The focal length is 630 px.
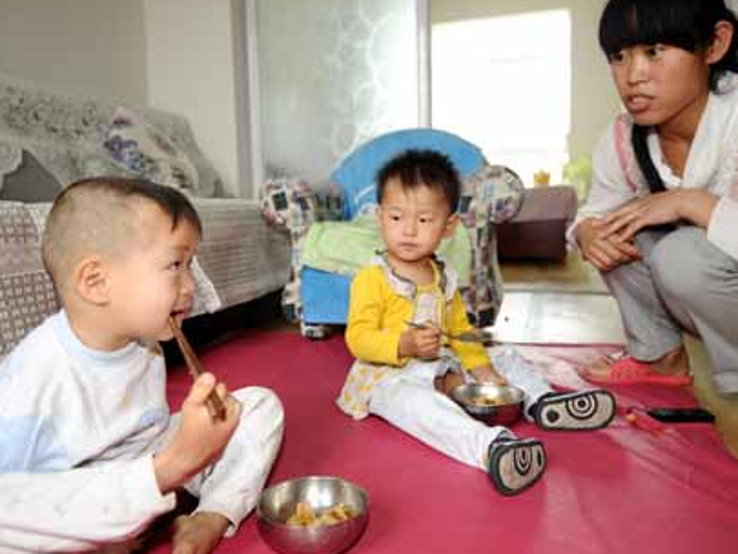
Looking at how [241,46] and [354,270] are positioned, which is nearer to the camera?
[354,270]

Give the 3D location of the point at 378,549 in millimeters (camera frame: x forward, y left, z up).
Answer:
(876, -13, -381)

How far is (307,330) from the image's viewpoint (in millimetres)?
2203

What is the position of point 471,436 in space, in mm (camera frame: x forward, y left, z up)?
(1104, -179, -280)

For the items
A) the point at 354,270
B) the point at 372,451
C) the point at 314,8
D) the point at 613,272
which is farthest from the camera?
the point at 314,8

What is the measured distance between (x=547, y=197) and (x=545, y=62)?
273 centimetres

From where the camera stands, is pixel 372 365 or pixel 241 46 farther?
pixel 241 46

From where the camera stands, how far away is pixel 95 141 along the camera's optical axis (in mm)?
2315

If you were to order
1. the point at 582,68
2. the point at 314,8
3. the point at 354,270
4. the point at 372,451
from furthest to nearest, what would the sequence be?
the point at 582,68 > the point at 314,8 > the point at 354,270 > the point at 372,451

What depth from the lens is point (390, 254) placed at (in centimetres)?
143

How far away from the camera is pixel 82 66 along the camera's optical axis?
2.85 metres

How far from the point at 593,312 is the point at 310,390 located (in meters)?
1.56

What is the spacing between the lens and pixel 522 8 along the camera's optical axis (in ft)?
21.4

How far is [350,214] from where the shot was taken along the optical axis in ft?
8.36

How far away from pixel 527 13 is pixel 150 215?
663 centimetres

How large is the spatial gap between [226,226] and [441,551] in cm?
147

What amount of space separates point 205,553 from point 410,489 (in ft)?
1.19

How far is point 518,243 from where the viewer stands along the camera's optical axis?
4.59 meters

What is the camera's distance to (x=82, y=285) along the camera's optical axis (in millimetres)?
736

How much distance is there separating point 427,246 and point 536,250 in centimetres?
342

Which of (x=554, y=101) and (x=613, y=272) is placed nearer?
(x=613, y=272)

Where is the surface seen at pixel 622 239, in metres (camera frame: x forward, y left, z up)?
(1.45, -0.58, 0.09)

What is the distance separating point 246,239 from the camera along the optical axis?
89.6 inches
